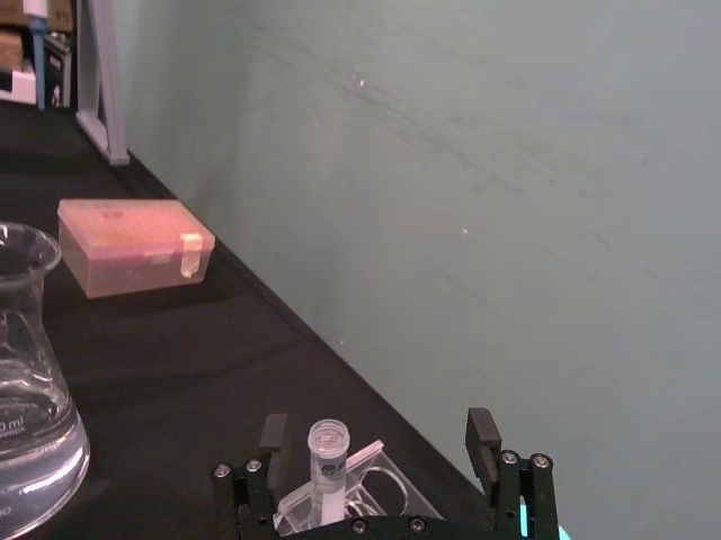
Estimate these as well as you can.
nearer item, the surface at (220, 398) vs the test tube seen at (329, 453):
The test tube seen at (329, 453).
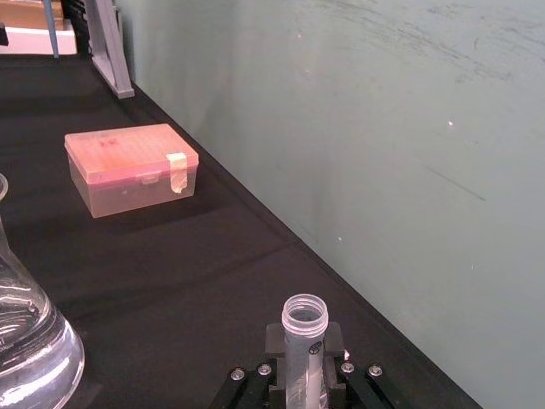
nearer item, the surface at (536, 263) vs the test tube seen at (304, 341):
The test tube seen at (304, 341).
